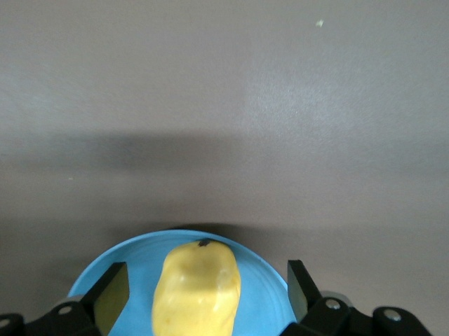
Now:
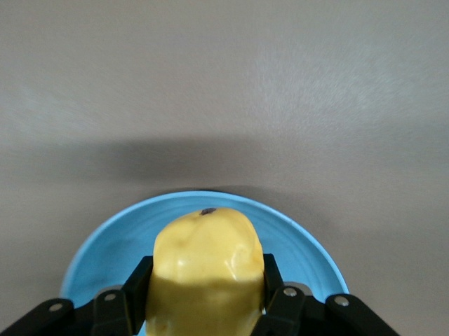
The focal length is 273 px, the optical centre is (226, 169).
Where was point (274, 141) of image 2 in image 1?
[253, 189]
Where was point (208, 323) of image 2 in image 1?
out of view
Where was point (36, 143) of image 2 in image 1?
[47, 174]
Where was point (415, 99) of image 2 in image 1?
[367, 164]
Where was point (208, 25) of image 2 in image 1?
[204, 90]
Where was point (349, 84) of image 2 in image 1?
[316, 148]
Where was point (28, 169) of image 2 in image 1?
[37, 196]
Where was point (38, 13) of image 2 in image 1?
[59, 66]
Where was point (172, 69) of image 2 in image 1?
[171, 123]
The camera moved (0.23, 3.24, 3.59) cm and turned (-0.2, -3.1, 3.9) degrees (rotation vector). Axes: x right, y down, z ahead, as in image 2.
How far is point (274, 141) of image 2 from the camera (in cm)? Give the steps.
In image 1: (253, 189)
Lens distortion: small
Corrected for the turn = (253, 189) rotated by (0.2, 3.1, -3.9) degrees = (269, 186)
Disparity in y = 186 - 141 = 45 px
Pixels from centre = 186 - 169 = 17 px
Depth = (focal length * move down - pixels from centre * move ahead) / disparity = (273 * 3.24 - 17 * 3.59) / 45 = (884.52 - 61.03) / 45 = 823.49 / 45 = 18.3 cm
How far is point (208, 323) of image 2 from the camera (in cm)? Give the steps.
In image 1: out of view, so can't triangulate
Estimated depth: about 12.1 cm
